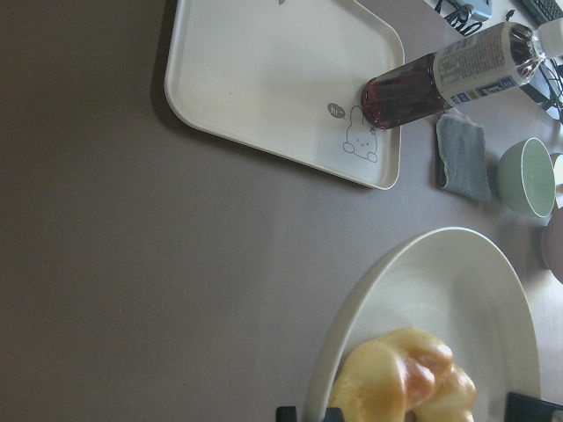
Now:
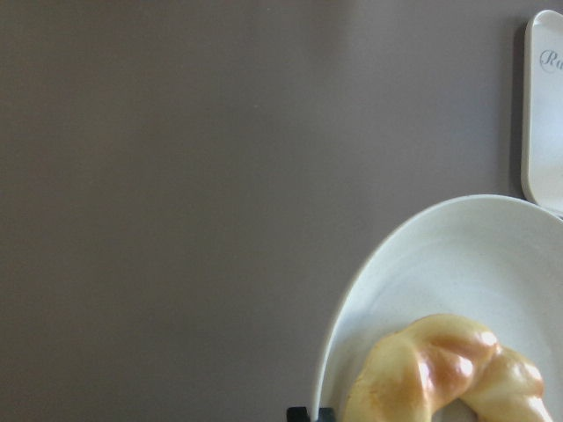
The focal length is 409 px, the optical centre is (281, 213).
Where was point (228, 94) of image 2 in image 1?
out of view
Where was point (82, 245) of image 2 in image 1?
out of view
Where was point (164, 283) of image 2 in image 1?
out of view
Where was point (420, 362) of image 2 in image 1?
moved
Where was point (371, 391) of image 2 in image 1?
moved
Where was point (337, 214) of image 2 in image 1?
out of view
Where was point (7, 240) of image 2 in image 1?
out of view
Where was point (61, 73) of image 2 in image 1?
out of view
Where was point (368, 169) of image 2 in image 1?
out of view
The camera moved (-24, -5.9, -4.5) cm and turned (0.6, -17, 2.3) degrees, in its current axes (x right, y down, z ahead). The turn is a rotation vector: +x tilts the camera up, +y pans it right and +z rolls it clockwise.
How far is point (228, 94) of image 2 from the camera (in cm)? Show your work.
Same point in image 1: out of view, so can't triangulate
Estimated depth ≈ 30.9 cm
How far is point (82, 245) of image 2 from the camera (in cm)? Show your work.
Same point in image 1: out of view, so can't triangulate
Estimated depth ≈ 26.2 cm
